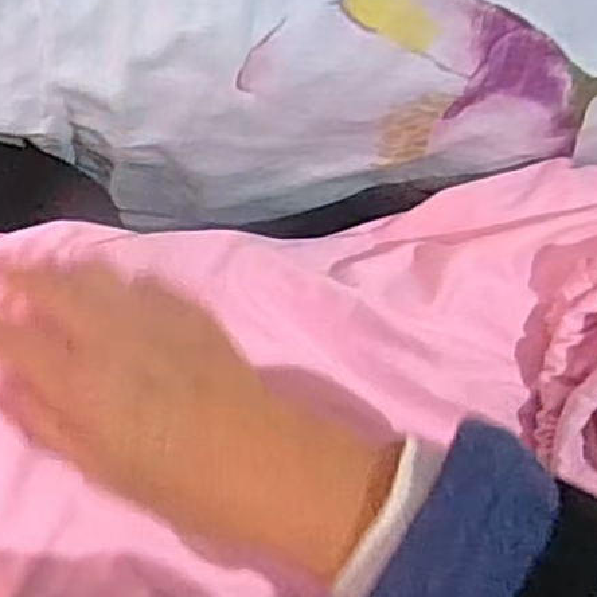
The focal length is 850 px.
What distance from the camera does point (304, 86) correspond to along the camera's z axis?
420mm

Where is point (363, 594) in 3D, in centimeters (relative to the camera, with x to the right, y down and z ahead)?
(2.1, 10.0, 28.6)

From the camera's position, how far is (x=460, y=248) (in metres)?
0.46

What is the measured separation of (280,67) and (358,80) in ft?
0.13

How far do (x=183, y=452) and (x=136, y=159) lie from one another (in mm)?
215

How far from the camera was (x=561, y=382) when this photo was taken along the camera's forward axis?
431 mm

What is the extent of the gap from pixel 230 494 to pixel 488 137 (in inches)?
10.23

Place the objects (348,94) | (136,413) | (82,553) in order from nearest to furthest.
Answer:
(136,413) < (82,553) < (348,94)

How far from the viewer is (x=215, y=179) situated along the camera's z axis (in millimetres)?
493

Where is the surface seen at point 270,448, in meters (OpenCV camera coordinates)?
(-0.010, 0.053, 0.299)

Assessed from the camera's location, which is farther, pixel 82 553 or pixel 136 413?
pixel 82 553

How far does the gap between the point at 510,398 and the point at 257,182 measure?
18.2 cm

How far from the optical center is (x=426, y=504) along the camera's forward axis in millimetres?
284

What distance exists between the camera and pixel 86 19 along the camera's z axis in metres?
0.37

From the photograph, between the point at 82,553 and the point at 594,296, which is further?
the point at 594,296

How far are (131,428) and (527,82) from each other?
0.26 metres

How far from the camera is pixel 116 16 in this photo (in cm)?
37.5

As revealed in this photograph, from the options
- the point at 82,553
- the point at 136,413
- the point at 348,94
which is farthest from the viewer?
the point at 348,94

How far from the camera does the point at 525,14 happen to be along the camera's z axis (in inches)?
17.08

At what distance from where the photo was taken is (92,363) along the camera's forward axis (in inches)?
12.02

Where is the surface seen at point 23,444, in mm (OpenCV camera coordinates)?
(-125, 66, 369)
